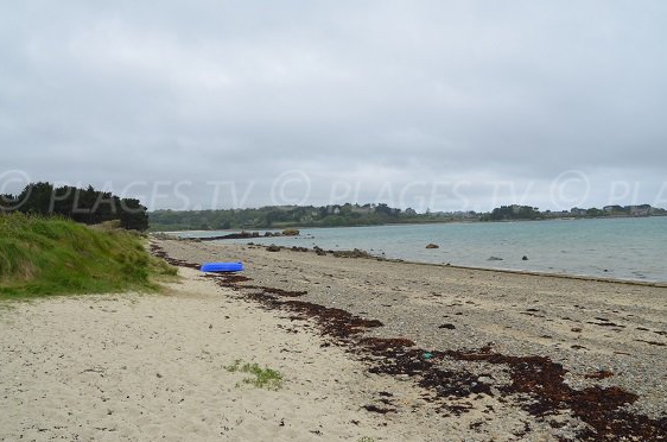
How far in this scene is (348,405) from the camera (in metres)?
7.48

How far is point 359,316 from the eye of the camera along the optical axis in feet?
50.0

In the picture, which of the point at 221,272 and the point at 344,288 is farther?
the point at 221,272

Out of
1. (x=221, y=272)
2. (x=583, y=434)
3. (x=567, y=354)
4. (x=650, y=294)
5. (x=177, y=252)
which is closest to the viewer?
(x=583, y=434)

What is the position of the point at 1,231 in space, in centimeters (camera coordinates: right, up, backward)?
(-1121, -35, -1527)

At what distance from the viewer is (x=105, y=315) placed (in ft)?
37.4

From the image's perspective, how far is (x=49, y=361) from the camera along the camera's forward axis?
7.57 m

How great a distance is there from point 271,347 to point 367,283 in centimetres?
1554

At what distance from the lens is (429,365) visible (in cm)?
988

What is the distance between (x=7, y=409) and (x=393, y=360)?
280 inches

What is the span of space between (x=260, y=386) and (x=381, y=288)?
53.2ft

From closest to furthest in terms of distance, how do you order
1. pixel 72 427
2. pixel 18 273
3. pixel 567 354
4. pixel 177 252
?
pixel 72 427 < pixel 567 354 < pixel 18 273 < pixel 177 252

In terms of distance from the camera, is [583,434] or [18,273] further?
[18,273]

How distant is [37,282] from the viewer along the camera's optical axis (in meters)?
13.5

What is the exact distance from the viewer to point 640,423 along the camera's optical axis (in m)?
7.01

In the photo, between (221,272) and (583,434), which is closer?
(583,434)

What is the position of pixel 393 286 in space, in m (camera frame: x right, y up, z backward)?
(3.16, -3.50, -24.35)

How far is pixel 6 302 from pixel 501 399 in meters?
11.3

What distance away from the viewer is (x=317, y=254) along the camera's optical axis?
2094 inches

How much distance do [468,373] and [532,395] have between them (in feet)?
4.74

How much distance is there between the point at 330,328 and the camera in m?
13.3

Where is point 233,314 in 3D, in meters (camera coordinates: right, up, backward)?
(-3.14, -2.92, -14.28)

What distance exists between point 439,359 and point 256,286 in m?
13.3
